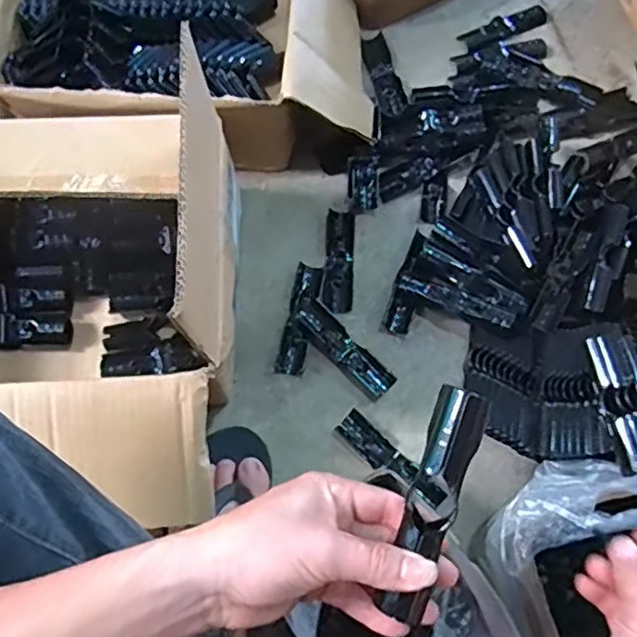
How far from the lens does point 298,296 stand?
72.6 centimetres

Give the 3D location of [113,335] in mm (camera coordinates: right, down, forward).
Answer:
(-221, 18, 690)

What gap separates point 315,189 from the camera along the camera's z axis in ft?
2.542

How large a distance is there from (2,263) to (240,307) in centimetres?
26.9

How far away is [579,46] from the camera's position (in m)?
0.863

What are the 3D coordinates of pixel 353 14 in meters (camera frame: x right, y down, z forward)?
(0.045, -0.391, 0.802)

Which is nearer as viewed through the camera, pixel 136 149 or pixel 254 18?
pixel 136 149

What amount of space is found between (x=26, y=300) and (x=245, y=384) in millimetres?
253

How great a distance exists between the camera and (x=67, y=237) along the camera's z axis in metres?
0.732

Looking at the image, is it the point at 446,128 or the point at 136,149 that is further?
the point at 446,128

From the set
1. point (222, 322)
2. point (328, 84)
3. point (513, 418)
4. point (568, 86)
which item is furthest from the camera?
point (568, 86)

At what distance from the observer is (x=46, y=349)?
2.311 ft

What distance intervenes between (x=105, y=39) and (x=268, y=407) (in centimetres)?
44.4

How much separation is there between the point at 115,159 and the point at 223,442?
0.989 ft

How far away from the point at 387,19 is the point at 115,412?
61.7 centimetres

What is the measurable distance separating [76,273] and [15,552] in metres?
0.397

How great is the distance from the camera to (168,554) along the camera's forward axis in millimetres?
329

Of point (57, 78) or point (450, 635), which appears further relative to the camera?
point (57, 78)

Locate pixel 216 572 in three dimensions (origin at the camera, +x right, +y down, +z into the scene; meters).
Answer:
(-0.051, 0.129, 0.326)

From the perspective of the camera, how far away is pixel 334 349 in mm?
704

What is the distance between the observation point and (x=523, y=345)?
0.671 meters

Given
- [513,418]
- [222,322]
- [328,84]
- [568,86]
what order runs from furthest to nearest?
[568,86]
[328,84]
[513,418]
[222,322]

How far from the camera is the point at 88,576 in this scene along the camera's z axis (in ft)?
1.073
